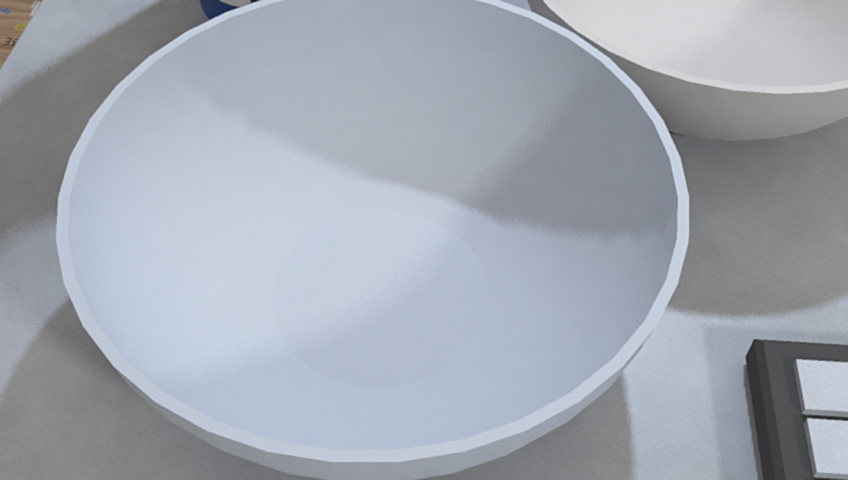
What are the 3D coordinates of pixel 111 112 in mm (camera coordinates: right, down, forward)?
(-90, -37, 294)

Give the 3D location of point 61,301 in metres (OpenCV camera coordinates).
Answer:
(-0.115, 0.020, 0.322)

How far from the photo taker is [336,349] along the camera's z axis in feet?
1.006

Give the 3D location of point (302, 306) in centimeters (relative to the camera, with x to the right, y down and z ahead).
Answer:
(-3.8, 2.1, 31.6)

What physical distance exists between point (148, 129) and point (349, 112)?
70mm

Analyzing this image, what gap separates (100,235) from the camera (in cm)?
28.6

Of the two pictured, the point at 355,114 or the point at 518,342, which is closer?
the point at 518,342

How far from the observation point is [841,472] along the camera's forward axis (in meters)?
0.269

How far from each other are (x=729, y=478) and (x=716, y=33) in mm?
189

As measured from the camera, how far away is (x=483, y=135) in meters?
0.342

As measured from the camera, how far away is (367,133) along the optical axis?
0.348 metres

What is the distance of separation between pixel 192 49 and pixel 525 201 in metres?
0.116

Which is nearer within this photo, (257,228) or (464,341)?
(464,341)

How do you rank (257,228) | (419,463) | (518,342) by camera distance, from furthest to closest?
(257,228), (518,342), (419,463)

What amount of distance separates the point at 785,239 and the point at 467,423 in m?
0.134

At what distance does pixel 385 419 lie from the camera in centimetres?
29.0

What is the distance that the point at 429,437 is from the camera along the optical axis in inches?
10.97

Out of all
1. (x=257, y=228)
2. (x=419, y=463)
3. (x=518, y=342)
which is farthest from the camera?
(x=257, y=228)

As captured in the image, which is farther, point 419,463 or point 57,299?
point 57,299

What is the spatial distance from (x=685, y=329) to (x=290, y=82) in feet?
0.497

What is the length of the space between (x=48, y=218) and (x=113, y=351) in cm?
11.9

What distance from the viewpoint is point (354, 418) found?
290mm

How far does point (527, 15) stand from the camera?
32.0 centimetres
